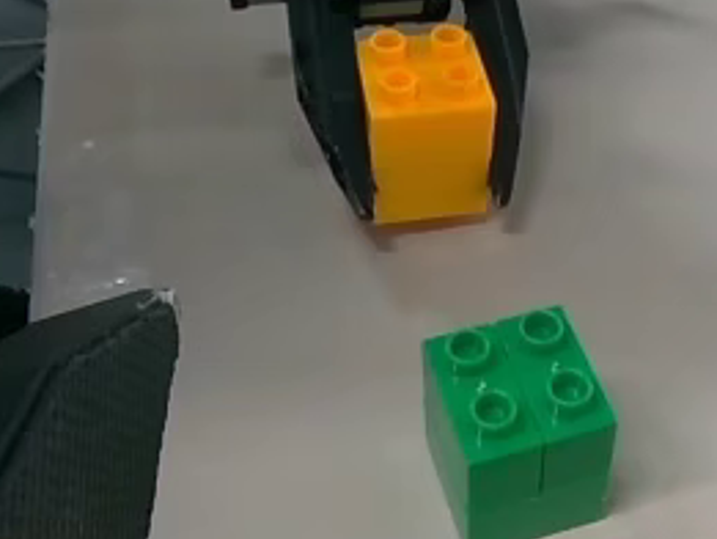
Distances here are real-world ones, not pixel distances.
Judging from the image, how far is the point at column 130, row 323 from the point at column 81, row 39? Approx. 284 mm.
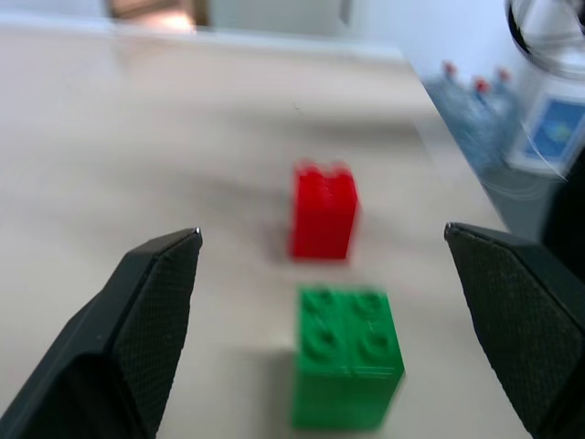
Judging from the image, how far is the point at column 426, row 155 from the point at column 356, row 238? Approx. 135 mm.
